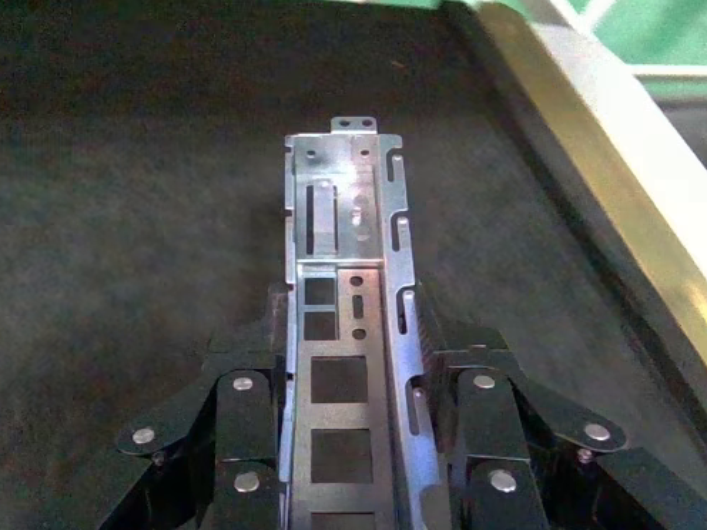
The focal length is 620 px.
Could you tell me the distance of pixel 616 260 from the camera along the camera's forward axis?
28.4 cm

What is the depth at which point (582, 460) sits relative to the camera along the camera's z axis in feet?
0.35

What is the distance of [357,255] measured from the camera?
7.01 inches

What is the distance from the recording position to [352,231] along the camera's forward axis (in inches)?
7.23

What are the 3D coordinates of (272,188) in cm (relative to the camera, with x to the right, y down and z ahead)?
(-3.2, -3.0, 24.4)

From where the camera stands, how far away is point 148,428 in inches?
4.22

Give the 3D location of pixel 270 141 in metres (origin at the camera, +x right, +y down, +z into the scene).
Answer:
(-0.035, -0.050, 0.255)

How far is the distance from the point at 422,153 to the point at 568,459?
0.19 metres

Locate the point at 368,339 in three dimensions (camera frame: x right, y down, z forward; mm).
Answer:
(4, 20, 162)

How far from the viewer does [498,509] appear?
0.09 m

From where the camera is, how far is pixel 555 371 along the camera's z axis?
24.9 centimetres

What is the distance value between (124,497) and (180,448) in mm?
16

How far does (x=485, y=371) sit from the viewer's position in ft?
0.41

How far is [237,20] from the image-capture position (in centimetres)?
28.0
